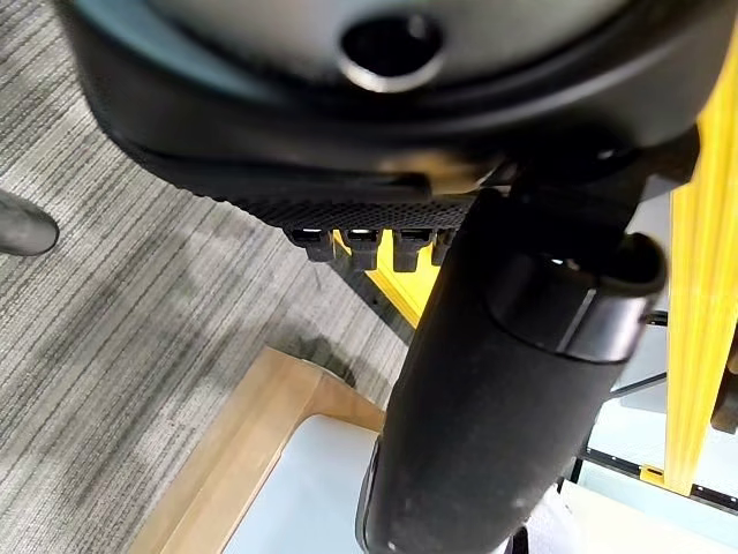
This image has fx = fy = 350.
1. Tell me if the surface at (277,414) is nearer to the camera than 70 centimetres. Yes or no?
yes
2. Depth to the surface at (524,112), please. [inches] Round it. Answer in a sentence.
The distance from the camera to the surface at (524,112) is 2 inches.
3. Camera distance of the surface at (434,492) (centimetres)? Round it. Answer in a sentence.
Relative to the camera, the surface at (434,492) sits at a depth of 9 centimetres.
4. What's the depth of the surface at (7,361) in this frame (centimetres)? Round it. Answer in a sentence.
The camera sees the surface at (7,361) at a depth of 40 centimetres.
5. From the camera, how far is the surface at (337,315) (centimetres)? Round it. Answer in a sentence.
The distance between the lens and the surface at (337,315) is 73 centimetres.
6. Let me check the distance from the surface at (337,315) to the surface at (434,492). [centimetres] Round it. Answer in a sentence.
The distance from the surface at (337,315) to the surface at (434,492) is 65 centimetres.
